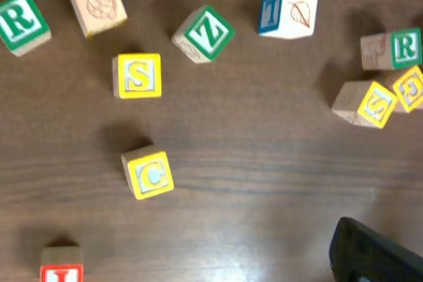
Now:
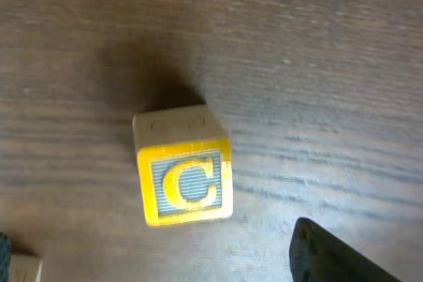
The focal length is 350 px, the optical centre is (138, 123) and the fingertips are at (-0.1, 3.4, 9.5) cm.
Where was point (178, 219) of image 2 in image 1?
[151, 194]
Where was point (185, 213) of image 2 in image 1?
[153, 191]
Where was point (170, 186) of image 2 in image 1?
[144, 178]
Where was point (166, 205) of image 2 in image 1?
[144, 188]
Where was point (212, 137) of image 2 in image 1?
[157, 152]
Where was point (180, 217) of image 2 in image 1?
[151, 192]
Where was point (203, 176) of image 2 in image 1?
[157, 171]
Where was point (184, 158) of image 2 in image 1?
[147, 164]
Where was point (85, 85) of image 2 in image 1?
[95, 143]
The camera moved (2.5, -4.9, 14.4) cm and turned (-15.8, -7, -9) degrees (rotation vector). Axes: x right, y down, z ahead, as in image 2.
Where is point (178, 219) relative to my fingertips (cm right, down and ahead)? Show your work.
Same point in image 1: (151, 194)
Lens distortion: small
Without the rotation = (151, 194) rotated by (15.8, 7, 9) degrees = (190, 102)
Parallax in y = 102 - 219 = -117 px
Pixels from centre = 102 - 123 = -21 px
Depth = (focal length * move down - pixels from centre * move ahead) / parallax = (350 * (-4.9) - (-21) * 14.4) / (-117) = (-1715 - (-302.4)) / (-117) = -1412.6 / (-117) = 12.1 cm
Right of the camera = (x - centre x) * depth / focal length = (178 - 138) * 12.1 / 350 = 1.4 cm
Down from the camera = (y - centre y) * depth / focal length = (219 - 123) * 12.1 / 350 = 3.3 cm
From the fingertips = (right, down, depth) - fingertips = (1.4, 3.3, 12.1) - (-0.1, 3.4, 9.5) = (1.5, -0.1, 2.6) cm
Would closing now pinch that exact spot? no
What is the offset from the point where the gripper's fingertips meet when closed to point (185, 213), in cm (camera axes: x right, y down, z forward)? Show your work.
Same point in image 1: (153, 191)
Lens distortion: small
Without the rotation = (153, 191) rotated by (15.8, 7, 9) degrees = (193, 99)
Parallax in y = 99 - 213 = -114 px
Pixels from centre = 99 - 123 = -24 px
Depth = (focal length * move down - pixels from centre * move ahead) / parallax = (350 * (-4.9) - (-24) * 14.4) / (-114) = (-1715 - (-345.6)) / (-114) = -1369.4 / (-114) = 12.0 cm
Right of the camera = (x - centre x) * depth / focal length = (185 - 138) * 12.0 / 350 = 1.6 cm
Down from the camera = (y - centre y) * depth / focal length = (213 - 123) * 12.0 / 350 = 3.1 cm
From the fingertips = (right, down, depth) - fingertips = (1.6, 3.1, 12.0) - (-0.1, 3.4, 9.5) = (1.7, -0.3, 2.5) cm
Would closing now pinch that exact spot? no
